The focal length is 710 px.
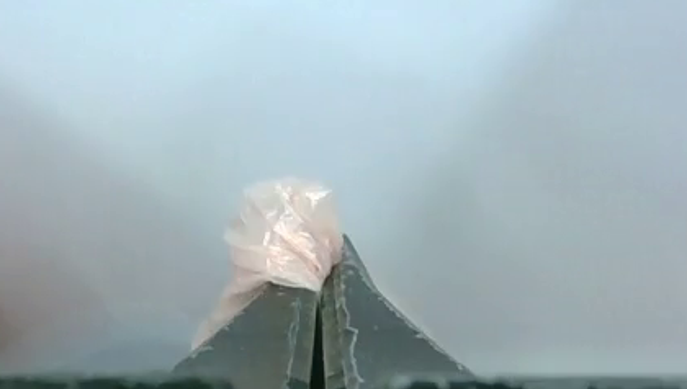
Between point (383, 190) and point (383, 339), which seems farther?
point (383, 190)

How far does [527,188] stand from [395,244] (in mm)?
160

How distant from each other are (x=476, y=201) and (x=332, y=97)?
19.3 cm

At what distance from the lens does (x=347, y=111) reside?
71.9cm

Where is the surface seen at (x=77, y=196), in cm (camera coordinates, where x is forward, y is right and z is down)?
(82.5, -31.3, 0.3)

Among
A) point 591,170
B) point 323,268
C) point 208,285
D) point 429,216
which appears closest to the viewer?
point 323,268

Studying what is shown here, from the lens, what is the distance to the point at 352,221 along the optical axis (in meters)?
0.795

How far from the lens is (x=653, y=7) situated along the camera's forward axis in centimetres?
61.8

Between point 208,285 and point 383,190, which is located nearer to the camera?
point 383,190

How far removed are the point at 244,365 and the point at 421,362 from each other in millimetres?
20

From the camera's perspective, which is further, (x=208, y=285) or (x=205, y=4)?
(x=208, y=285)

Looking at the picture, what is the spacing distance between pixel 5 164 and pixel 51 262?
0.146 meters

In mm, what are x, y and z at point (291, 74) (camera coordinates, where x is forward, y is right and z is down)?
(702, -52, -120)

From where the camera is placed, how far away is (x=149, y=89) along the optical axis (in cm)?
73.0

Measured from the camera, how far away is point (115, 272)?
886 mm

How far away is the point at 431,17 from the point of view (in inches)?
25.64

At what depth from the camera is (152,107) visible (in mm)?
743

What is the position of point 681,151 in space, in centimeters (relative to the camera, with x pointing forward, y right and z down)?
(69.5, 33.0, -4.3)

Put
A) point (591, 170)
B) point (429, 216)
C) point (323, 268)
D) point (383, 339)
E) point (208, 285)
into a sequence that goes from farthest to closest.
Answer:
point (208, 285), point (429, 216), point (591, 170), point (323, 268), point (383, 339)

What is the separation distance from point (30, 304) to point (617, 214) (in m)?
0.743

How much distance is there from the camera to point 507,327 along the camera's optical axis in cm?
85.3

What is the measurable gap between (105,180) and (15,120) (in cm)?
11.8

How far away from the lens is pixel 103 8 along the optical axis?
26.95 inches
